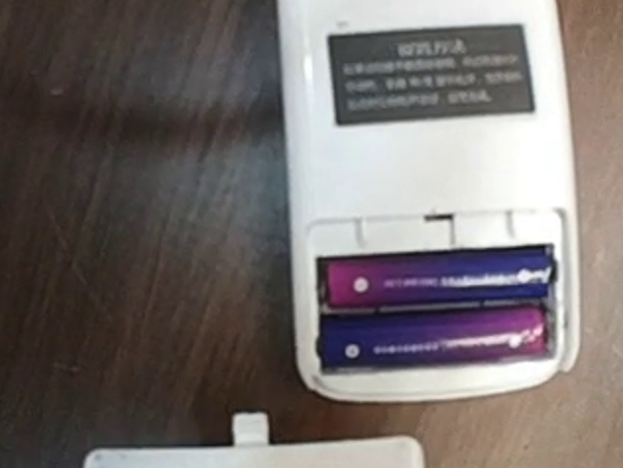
Q: What's the distance to point [423, 101] from the camera position? I need it in inches. A rough figure will do. Return JSON.
A: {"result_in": 5}
Q: What's the distance to point [287, 46] from the camera position? I need it in inches. A rough figure will do. Return JSON.
A: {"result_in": 5}
Q: What's the distance to point [413, 95] from the camera position? I need it in inches. A rough figure will do. Return JSON.
A: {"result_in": 5}
Q: What's the distance to point [486, 189] from the camera position? I need it in inches. A rough figure will do. Return JSON.
A: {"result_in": 5}
Q: What's the distance to point [456, 20] from the camera position? I need it in inches. A rough figure will do. Return JSON.
A: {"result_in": 5}
